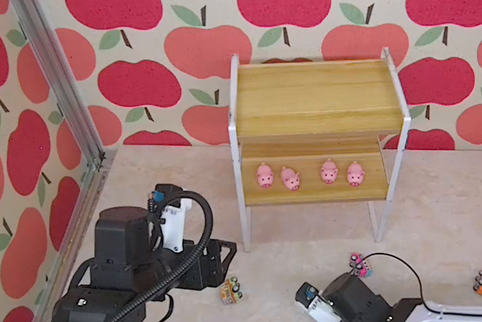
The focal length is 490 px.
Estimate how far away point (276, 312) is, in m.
0.96
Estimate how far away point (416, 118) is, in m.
1.20
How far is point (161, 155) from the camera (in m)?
1.24
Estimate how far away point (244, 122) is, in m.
0.82
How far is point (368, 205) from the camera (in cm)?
113.0
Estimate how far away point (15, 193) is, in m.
0.94
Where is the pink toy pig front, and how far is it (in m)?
(355, 173), 0.950 m
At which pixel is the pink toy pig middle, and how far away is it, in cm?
(291, 179), 93.6 cm
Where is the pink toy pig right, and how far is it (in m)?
(265, 176), 0.943 m
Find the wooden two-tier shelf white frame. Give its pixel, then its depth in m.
(304, 132), 0.802 m
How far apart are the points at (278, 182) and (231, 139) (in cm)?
18.8
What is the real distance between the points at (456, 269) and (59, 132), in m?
0.93
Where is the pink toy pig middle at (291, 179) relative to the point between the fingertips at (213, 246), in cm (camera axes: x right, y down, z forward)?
11.8, -11.2, 16.5
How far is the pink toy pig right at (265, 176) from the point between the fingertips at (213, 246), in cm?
22.0
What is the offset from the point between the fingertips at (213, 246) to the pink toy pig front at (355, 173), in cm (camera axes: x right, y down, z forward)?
24.2, -12.6, 17.9
